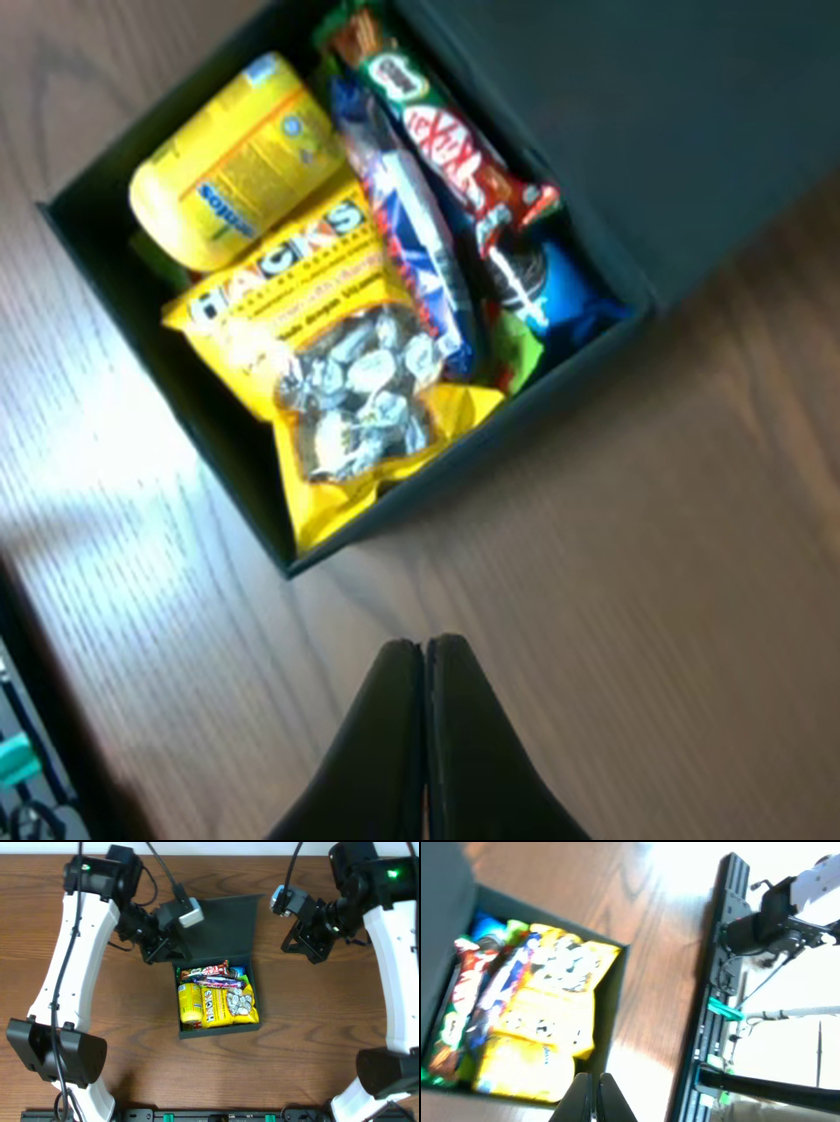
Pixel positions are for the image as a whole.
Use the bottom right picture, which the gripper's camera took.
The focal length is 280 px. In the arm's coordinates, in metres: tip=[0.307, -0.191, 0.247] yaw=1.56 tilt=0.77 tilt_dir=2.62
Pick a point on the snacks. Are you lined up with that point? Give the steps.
Snacks: pixel (534, 1019)
Spot straight below the gripper: (507, 1058)
Offset right in the picture: about 0.028 m
Offset up in the picture: about 0.039 m
Picture right, in the arm's axes = (cos(yaw), sin(yaw)) = (cos(1.56), sin(1.56)) = (0.011, 1.000)
Picture up, in the arm's axes = (-sin(yaw), cos(yaw)) = (-1.000, 0.011)
Move = offset right * picture right + offset up * picture up = 0.028 * (0.011, 1.000) + 0.039 * (-1.000, 0.011) = (-0.039, 0.028) m
New position = tip + move = (0.307, -0.191) + (-0.039, 0.028) = (0.268, -0.163) m
Length of the move = sqrt((-0.039)^2 + 0.028^2) = 0.048 m
Lined up (within 0.02 m)? 0.048 >= 0.02, so no
